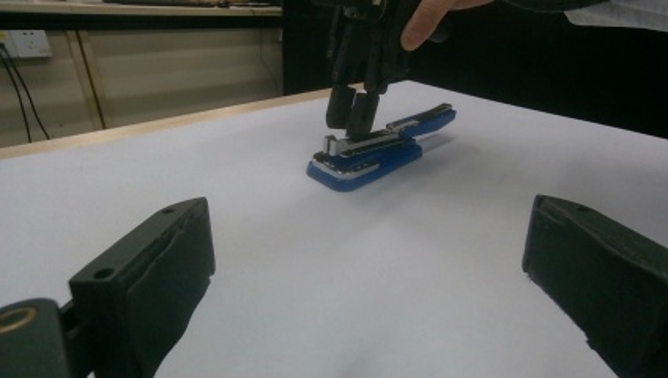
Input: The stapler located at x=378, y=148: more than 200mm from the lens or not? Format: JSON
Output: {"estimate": true}
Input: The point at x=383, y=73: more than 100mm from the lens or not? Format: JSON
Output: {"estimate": true}
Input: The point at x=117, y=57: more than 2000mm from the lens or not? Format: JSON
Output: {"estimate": false}
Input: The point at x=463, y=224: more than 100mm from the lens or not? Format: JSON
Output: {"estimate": true}
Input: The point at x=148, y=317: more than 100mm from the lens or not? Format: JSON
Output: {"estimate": false}
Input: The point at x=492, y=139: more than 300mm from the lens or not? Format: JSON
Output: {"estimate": true}
